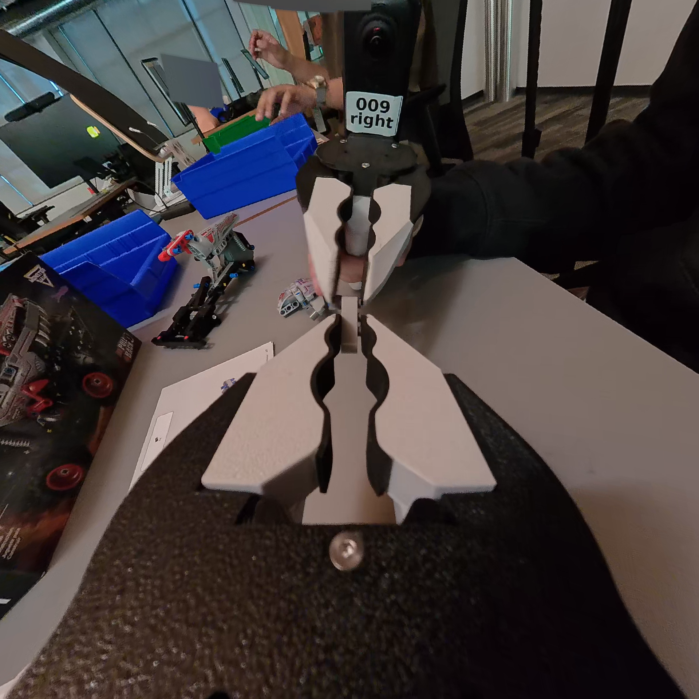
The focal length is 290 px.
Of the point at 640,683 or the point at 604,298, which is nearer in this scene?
the point at 640,683

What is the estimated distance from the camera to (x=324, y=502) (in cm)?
17.3

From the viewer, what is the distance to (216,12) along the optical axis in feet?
16.323

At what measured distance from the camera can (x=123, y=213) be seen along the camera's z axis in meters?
3.109

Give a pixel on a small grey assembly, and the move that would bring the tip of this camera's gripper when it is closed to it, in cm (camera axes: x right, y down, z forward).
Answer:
[299,299], offset (-5.1, -3.7, 14.4)

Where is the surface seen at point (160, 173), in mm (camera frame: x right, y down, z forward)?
(-639, -593, 988)

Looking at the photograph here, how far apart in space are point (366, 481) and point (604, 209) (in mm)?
289

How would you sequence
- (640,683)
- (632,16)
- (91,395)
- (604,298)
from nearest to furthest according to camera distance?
(640,683) → (604,298) → (91,395) → (632,16)

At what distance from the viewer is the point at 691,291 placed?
0.563 feet

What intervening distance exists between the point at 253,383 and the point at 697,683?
0.172 metres

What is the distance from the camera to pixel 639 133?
232 millimetres

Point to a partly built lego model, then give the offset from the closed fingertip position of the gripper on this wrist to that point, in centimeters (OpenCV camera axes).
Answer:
(215,249), offset (-16.2, -10.6, 20.3)

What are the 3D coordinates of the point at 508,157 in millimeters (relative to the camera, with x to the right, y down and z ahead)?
(1161, -1403, 2142)

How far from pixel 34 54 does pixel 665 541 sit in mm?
1536

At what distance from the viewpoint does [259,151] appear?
586mm

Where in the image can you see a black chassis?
(193,318)

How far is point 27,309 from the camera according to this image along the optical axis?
269 mm

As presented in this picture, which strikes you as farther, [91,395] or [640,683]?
[91,395]

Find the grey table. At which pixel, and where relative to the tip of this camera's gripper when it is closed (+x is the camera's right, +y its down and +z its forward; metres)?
[510, 359], offset (0.107, 0.021, 0.042)

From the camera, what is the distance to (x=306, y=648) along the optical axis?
0.040 m

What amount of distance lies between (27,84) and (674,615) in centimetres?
818.0
